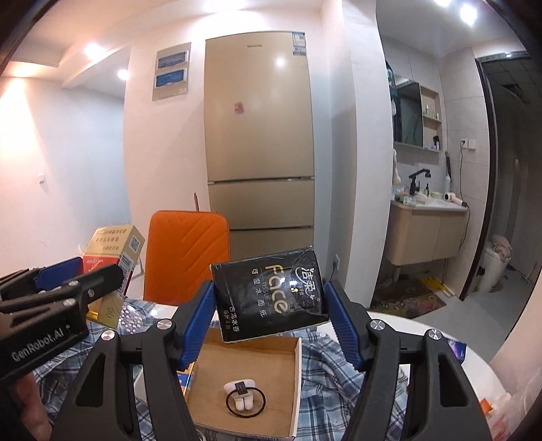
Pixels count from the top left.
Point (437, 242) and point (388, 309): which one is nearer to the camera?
Point (437, 242).

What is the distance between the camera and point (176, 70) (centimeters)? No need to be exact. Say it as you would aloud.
One hundred fourteen centimetres.

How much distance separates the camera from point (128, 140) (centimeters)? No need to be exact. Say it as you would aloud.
One hundred thirty centimetres.

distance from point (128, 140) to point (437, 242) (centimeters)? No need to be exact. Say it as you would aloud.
Two hundred fifty centimetres.

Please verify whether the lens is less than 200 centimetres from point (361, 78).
Yes.

